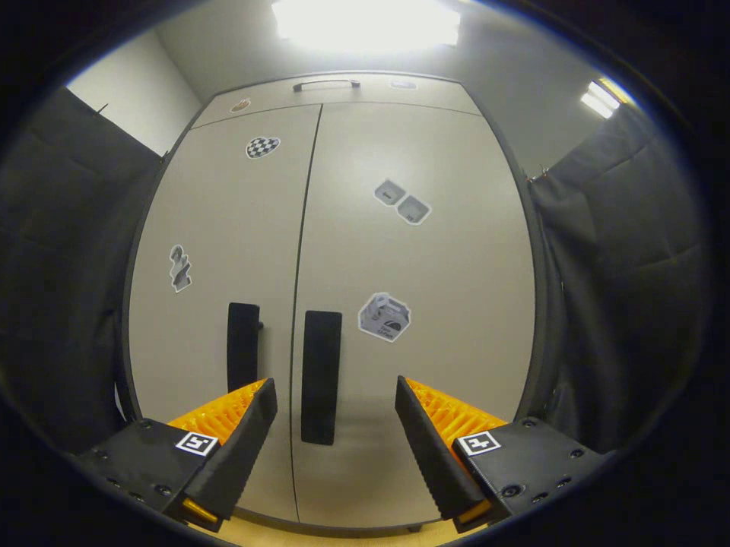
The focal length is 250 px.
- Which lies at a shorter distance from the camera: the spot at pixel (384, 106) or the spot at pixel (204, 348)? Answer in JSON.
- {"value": "spot at pixel (204, 348)"}
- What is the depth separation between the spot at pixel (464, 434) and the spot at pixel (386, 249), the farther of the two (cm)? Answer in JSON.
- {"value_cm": 15.1}
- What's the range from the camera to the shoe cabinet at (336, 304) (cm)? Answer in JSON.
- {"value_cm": 21.6}
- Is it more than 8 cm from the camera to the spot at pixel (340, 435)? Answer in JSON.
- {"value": true}
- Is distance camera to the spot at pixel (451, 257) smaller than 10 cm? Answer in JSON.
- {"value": false}
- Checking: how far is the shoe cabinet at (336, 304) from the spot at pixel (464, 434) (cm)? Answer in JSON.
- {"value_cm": 16.3}
